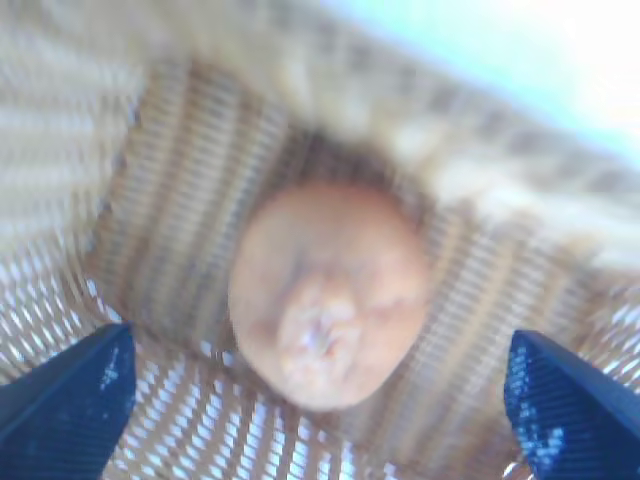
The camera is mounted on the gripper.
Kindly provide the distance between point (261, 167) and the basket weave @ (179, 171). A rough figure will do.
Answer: 38 mm or so.
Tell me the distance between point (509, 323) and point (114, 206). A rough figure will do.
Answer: About 191 mm.
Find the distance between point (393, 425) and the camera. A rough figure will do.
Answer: 246 mm from the camera.
